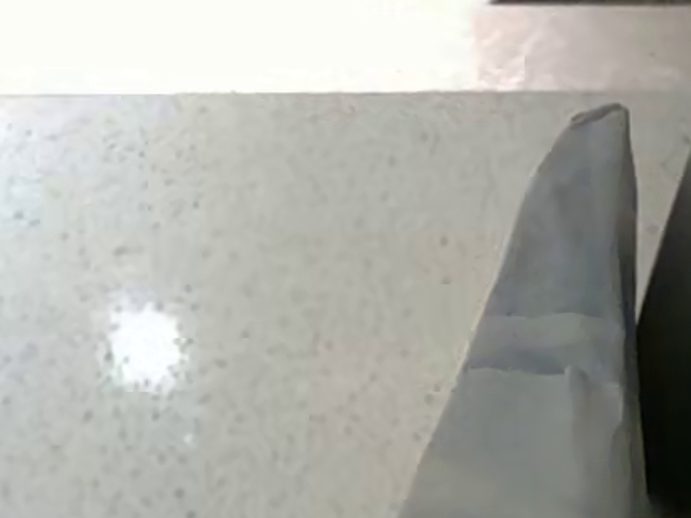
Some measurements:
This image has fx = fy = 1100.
Please tell me the depth of the spot at pixel <616, 46> as seen from the camera. (Unit: centimetres) A rough figure will do. 175 cm.
Which is at less depth: the spot at pixel <133, 231> or the spot at pixel <321, 412>? The spot at pixel <321, 412>.
What's the range from the camera to the spot at pixel <63, 496>? (Unit: centimetres) A rough figure will do. 41 cm.
The spot at pixel <269, 424> closer than 77 cm to the lens? Yep.
Depth difference? the spot at pixel <68, 73> vs. the spot at pixel <138, 177>. (Unit: centimetres) A rough figure will do. 143 cm.
